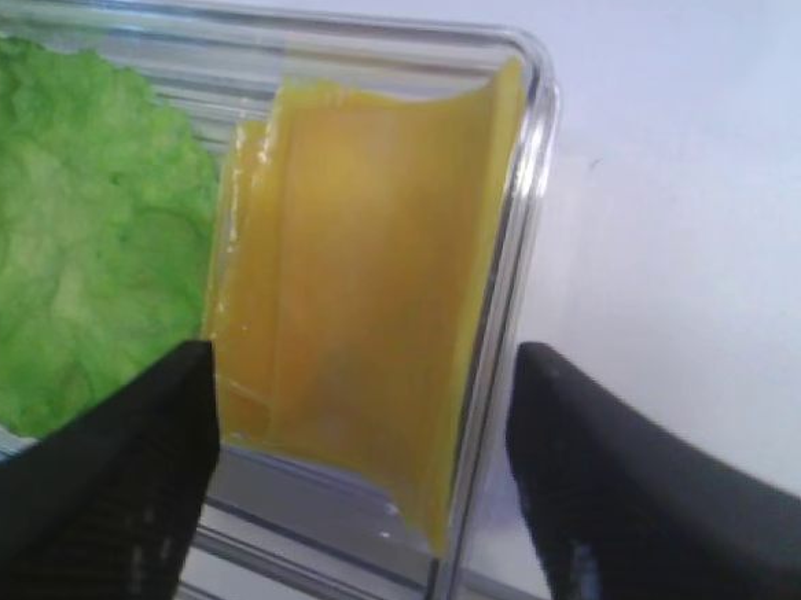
lateral correction for the lettuce at x=69, y=186	left
in-hand camera vertical offset from the gripper's centerline to the lettuce at x=69, y=186	0.4 inches up
fingertip plane to the lettuce at x=69, y=186	3.8 inches
